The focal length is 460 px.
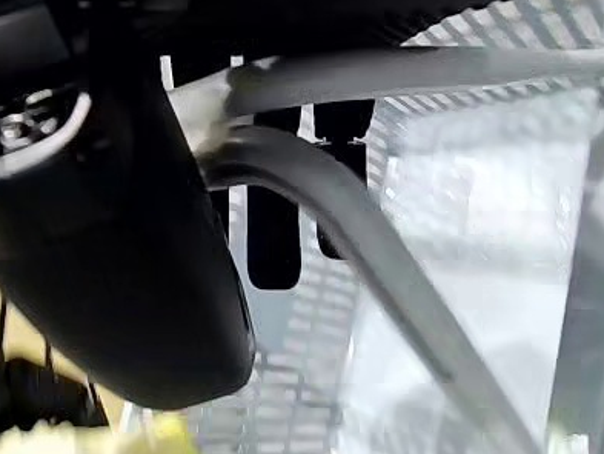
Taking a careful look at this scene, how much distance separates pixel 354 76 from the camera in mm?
89

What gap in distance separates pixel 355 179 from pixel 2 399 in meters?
0.180

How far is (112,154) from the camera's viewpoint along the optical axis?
48mm

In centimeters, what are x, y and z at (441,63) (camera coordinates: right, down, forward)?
(3.0, -3.5, 10.4)

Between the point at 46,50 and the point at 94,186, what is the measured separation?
16mm

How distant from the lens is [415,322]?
10.2 centimetres

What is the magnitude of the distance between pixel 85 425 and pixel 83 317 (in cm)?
17.1

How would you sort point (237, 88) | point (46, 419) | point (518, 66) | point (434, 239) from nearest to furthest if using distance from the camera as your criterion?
point (237, 88) < point (518, 66) < point (46, 419) < point (434, 239)

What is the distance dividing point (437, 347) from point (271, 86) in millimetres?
68

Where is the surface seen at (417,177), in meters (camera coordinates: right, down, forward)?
(0.094, -0.042, 0.403)

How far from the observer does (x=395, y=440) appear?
1.296 ft

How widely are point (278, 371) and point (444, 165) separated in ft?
0.694

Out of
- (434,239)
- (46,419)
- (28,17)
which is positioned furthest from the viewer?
(434,239)

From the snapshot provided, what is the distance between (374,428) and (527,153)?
0.246m

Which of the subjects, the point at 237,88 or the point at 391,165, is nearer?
the point at 237,88

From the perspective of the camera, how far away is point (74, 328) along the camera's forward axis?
61 mm

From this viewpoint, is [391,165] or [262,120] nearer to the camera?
[262,120]

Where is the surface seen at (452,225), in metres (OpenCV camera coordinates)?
(0.115, -0.002, 0.383)

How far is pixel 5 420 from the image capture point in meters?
0.178

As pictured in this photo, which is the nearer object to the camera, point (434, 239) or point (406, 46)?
point (406, 46)

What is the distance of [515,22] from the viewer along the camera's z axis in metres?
0.262

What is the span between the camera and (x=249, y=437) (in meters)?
0.366

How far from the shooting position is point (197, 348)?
0.243ft
